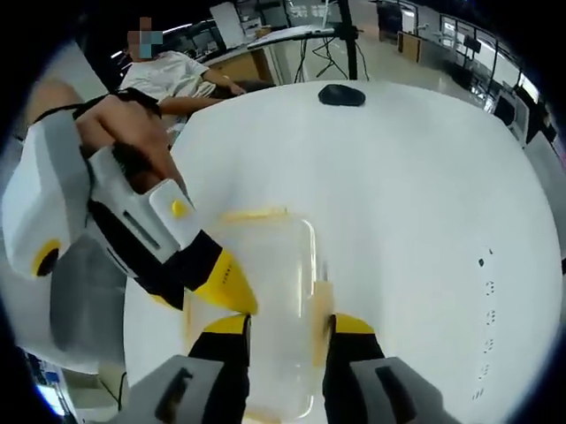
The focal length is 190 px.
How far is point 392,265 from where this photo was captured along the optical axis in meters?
0.180

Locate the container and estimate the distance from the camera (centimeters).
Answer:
(265, 291), 20.0 centimeters

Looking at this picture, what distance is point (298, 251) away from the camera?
0.213 metres

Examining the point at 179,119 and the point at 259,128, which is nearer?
the point at 259,128

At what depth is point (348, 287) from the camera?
0.183 meters

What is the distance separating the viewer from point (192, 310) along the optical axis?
20.7 centimetres

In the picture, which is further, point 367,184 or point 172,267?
point 367,184

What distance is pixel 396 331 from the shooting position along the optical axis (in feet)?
0.486

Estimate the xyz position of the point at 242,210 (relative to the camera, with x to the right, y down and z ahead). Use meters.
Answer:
(-0.058, -0.020, 0.254)

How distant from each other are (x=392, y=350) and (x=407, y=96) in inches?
20.82

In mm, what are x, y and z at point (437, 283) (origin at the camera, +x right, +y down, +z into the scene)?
(179, 69, 156)

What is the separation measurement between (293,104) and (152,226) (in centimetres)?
39.9

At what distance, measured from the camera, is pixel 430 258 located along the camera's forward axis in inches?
6.69

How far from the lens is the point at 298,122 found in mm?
316

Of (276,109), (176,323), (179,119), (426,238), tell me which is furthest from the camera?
(179,119)

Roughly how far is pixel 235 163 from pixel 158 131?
0.224 meters

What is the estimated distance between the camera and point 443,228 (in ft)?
0.585

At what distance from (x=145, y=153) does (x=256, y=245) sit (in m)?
0.172
